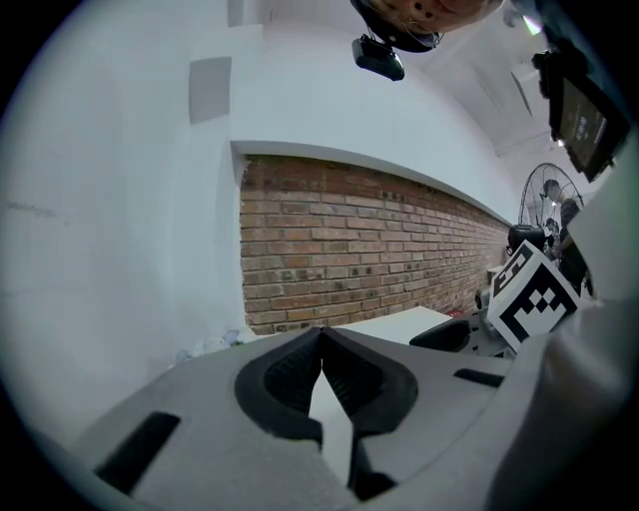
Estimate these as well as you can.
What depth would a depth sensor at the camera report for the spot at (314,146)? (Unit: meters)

0.51 m

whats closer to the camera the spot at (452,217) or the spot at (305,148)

The spot at (305,148)

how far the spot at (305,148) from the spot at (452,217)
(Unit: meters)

1.23 m

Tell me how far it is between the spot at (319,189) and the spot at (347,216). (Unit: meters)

0.18 m

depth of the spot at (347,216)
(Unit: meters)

0.70 m

